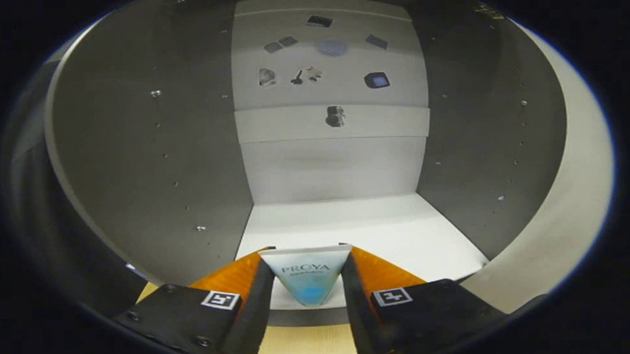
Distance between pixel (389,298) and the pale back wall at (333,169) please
32.6 centimetres
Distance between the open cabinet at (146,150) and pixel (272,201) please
29.4 centimetres
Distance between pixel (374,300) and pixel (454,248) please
24.9 centimetres
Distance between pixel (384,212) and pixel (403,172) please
10.7 centimetres
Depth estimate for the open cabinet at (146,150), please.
12.4 centimetres
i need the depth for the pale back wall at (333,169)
38.6 centimetres
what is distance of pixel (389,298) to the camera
6.8 centimetres
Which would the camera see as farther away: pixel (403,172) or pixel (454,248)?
Pixel (403,172)
